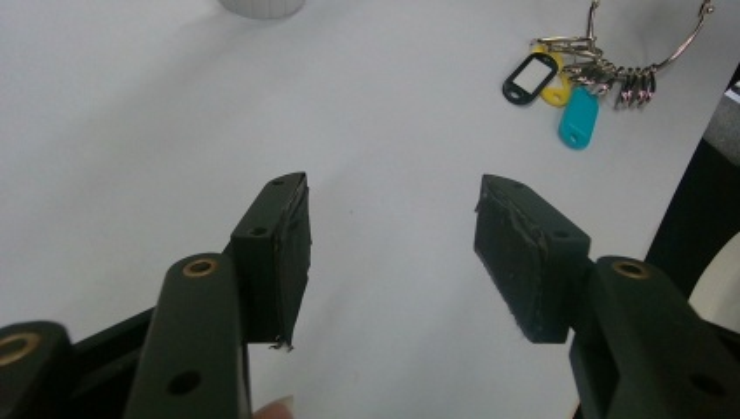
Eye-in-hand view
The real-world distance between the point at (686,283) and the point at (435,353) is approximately 9 in.
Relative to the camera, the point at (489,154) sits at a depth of 9 in.
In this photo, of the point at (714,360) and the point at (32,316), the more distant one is the point at (32,316).
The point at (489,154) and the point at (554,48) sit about 4 in from each other.
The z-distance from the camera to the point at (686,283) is 11 in.
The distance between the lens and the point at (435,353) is 7 in.
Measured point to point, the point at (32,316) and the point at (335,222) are 5 in apart.
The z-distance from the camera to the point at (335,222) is 7 in.
